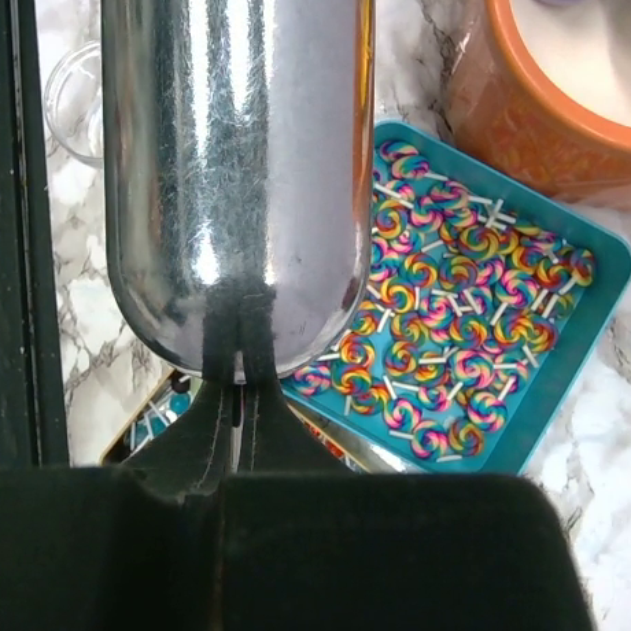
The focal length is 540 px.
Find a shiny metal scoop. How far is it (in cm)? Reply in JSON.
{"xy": [239, 72], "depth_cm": 9.1}
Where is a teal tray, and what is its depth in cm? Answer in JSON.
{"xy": [534, 405], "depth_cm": 34.8}
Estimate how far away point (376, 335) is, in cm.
37.9
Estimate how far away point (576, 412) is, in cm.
37.1
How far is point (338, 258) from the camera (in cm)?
10.1
